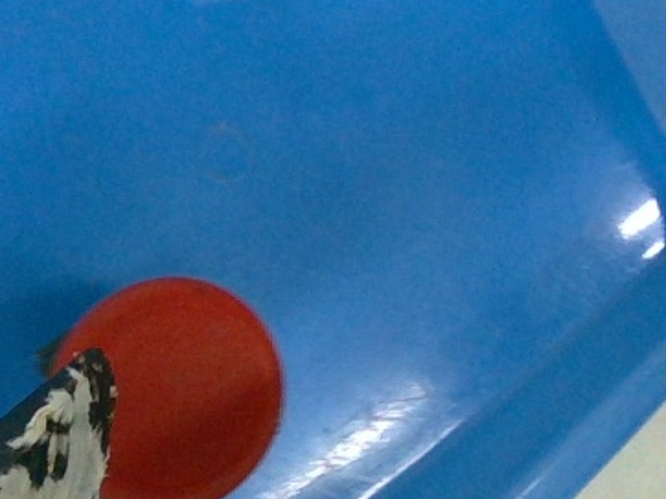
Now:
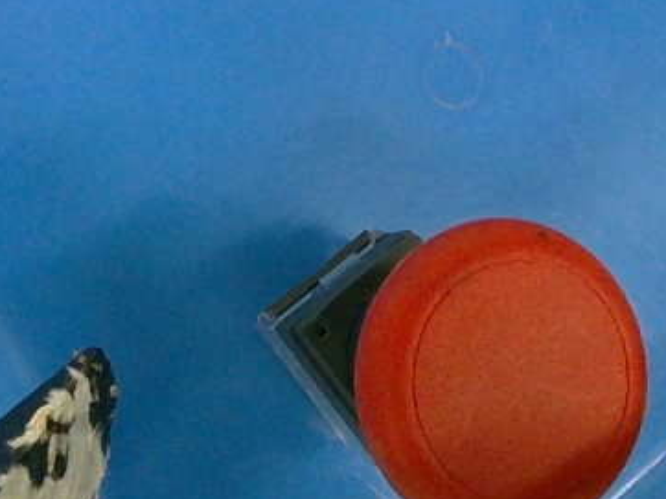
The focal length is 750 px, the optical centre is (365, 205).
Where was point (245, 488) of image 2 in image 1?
out of view
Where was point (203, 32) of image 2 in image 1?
[3, 114]
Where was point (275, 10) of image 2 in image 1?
[70, 97]
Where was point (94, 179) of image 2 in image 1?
out of view
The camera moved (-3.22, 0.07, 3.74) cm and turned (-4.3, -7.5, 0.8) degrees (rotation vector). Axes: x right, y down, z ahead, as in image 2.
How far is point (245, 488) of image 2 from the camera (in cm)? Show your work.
Match in image 1: out of view, so can't triangulate
Depth ≈ 14.8 cm
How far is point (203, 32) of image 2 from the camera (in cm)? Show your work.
Match in image 1: (3, 114)
Lens distortion: small
With the camera's turn undone = (3, 114) rotated by (4.3, 7.5, -0.8) degrees = (113, 67)
Parallax in x = 113 - 203 = -90 px
Pixels from centre = 113 - 365 = -252 px
Depth = (focal length × move right - pixels from centre × move ahead) / parallax = (750 × (-3.22) - (-252) × 3.74) / (-90) = (-2415 - (-942.48)) / (-90) = -1472.52 / (-90) = 16.4 cm
